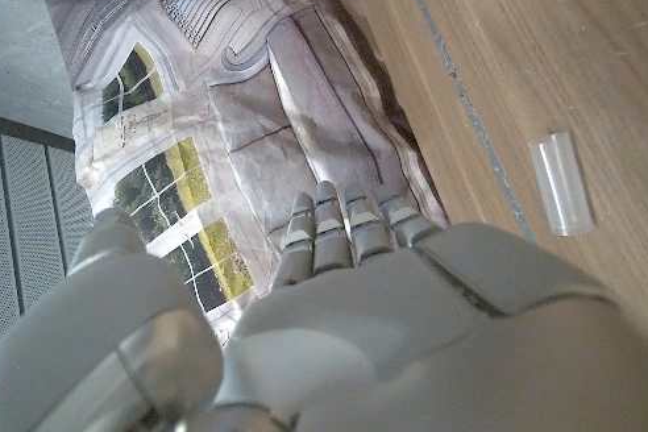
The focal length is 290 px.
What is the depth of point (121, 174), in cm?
66.7
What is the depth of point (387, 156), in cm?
58.8
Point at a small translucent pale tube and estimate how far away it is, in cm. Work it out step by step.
Pixel: (561, 183)
Edge pixels: (548, 136), (575, 235)
Span in the image = √((575 − 548)² + (235 − 136)²) = 103 px
Actual span ≈ 6.6 cm
Depth = focal length × actual span ÷ span in the image = 290 × 6.6 ÷ 103 = 18.6 cm
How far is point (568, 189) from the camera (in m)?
0.196
